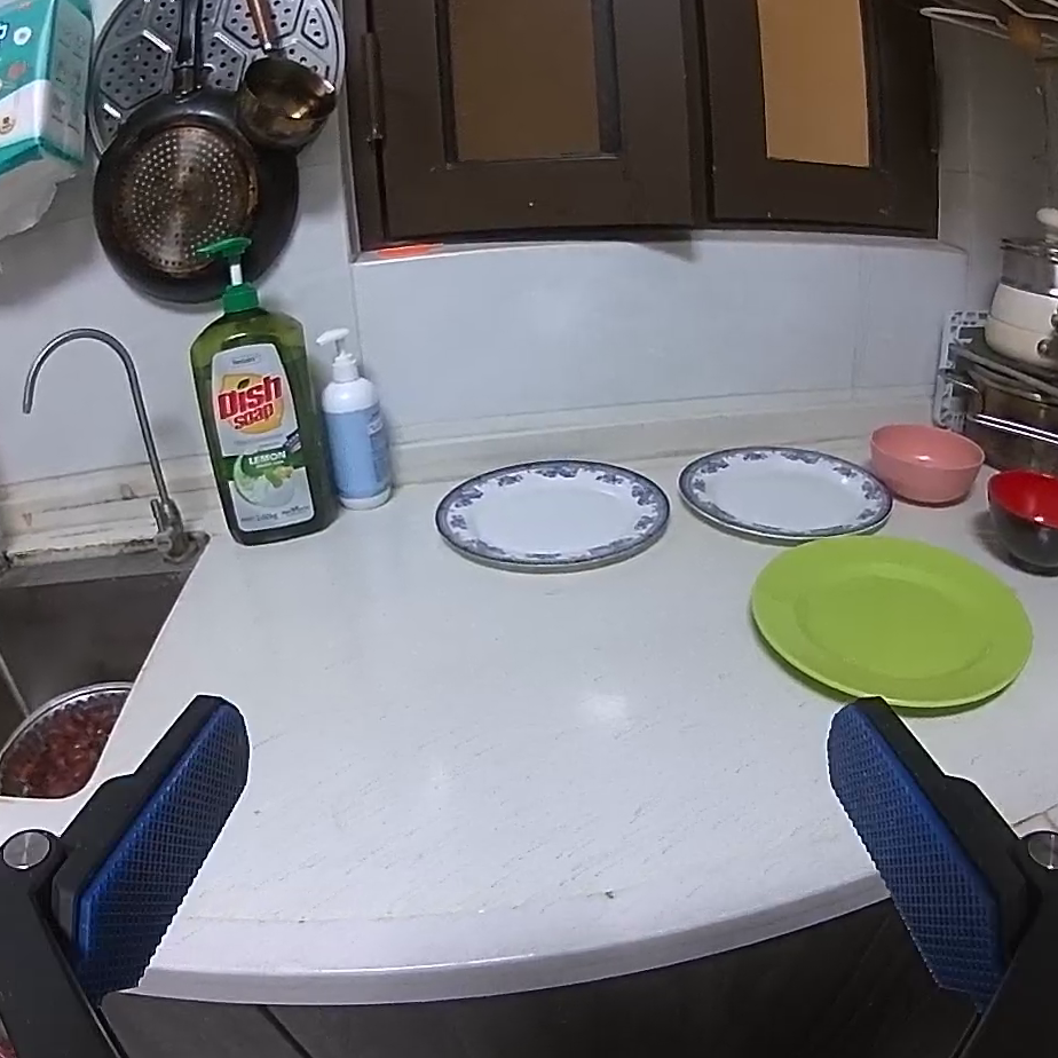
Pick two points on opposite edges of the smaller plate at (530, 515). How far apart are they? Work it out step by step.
Actual span ≈ 21.9 cm
Edge pixels: (435, 515), (669, 515)
Span in pixels = 669 − 435 = 234 px
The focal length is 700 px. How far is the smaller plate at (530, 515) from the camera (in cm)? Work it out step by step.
Depth = focal length × actual span / span in pixels = 700 × 21.9 / 234 = 65.5 cm
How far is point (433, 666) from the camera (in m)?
0.47
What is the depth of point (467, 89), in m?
0.67
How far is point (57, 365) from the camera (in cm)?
65.6
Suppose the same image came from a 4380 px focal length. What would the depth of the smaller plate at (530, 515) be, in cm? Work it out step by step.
Depth = focal length × actual span / span in pixels = 4380 × 21.9 / 234 = 409.9 cm
